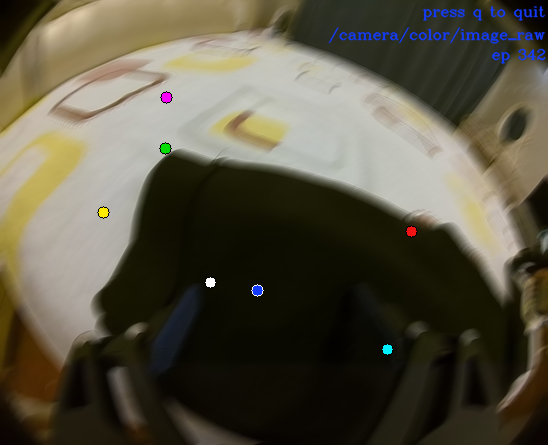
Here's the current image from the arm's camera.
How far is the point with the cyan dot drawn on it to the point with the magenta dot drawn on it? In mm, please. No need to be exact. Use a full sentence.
Straight-line distance, the point with the cyan dot drawn on it to the point with the magenta dot drawn on it: 376 mm.
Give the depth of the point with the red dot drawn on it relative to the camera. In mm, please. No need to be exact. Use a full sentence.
The camera is separated from the point with the red dot drawn on it by 170 mm.
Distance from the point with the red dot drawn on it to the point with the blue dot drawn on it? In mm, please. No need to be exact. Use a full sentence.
The point with the blue dot drawn on it and the point with the red dot drawn on it are 153 mm apart.
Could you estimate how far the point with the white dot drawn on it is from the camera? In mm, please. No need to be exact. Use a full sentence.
The point with the white dot drawn on it lies at roughly 116 mm from the camera.
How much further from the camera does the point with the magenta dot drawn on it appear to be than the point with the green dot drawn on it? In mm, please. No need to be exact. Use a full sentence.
Along the optical axis, the point with the magenta dot drawn on it is offset behind the point with the green dot drawn on it by 65 mm.
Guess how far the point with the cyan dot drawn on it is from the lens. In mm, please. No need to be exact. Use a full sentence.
Along the camera's viewing axis, the point with the cyan dot drawn on it is 62 mm out.
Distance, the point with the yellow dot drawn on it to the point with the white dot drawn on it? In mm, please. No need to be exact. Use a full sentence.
The point with the yellow dot drawn on it and the point with the white dot drawn on it are 110 mm apart.
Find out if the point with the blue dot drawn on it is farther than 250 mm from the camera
Nope.
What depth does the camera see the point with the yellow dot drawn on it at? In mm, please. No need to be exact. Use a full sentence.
The depth of the point with the yellow dot drawn on it is 126 mm.
